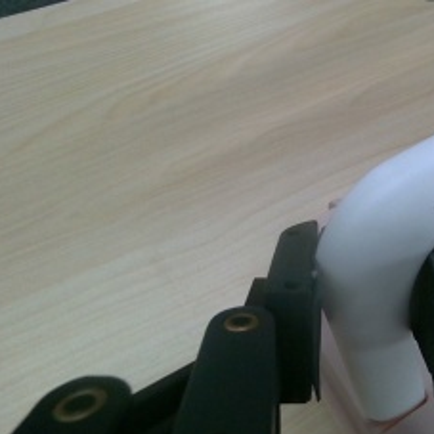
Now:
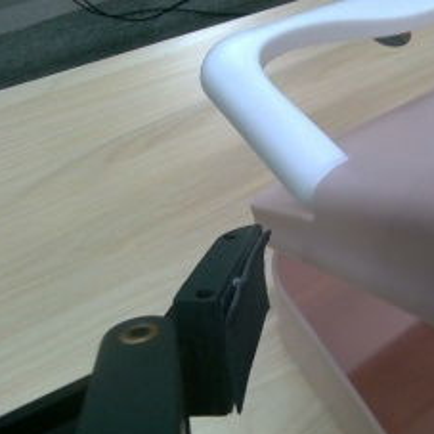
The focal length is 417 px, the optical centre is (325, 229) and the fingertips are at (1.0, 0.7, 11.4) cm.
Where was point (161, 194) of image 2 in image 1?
[163, 159]
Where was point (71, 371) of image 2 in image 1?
[71, 342]
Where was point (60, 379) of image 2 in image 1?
[60, 349]
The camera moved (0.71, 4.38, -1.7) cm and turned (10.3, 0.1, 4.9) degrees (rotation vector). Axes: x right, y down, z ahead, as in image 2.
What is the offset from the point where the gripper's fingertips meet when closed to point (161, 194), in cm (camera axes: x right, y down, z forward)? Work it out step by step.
In image 1: (163, 159)
Lens distortion: small
With the camera's turn undone = (163, 159) rotated by (-10.3, -0.1, -4.9) degrees = (162, 248)
Disparity in y = 248 - 194 = 54 px
Pixels from centre = 248 - 229 = 19 px
Depth = (focal length * move down - pixels from centre * move ahead) / disparity = (417 * 4.38 - 19 * (-1.7)) / 54 = (1826.46 - (-32.3)) / 54 = 1858.76 / 54 = 34.4 cm
Right of the camera = (x - centre x) * depth / focal length = (161 - 325) * 34.4 / 417 = -13.5 cm
Down from the camera = (y - centre y) * depth / focal length = (194 - 229) * 34.4 / 417 = -2.9 cm
Offset = (right, down, depth) - fingertips = (-13.5, -2.9, 34.4) - (1.0, 0.7, 11.4) = (-14.5, -3.6, 23.0) cm
Would closing now pinch that exact spot? no
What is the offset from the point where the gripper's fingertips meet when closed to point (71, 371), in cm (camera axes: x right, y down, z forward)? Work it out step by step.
In image 1: (71, 342)
Lens distortion: small
With the camera's turn undone = (71, 342) rotated by (-10.3, -0.1, -4.9) degrees = (66, 451)
Disparity in y = 451 - 371 = 80 px
Pixels from centre = 451 - 229 = 222 px
Depth = (focal length * move down - pixels from centre * move ahead) / disparity = (417 * 4.38 - 222 * (-1.7)) / 80 = (1826.46 - (-377.4)) / 80 = 2203.86 / 80 = 27.5 cm
Right of the camera ≈ -16.9 cm
Down from the camera ≈ 9.5 cm
Offset = (right, down, depth) - fingertips = (-16.9, 9.5, 27.5) - (1.0, 0.7, 11.4) = (-17.9, 8.8, 16.1) cm
Would closing now pinch that exact spot? no
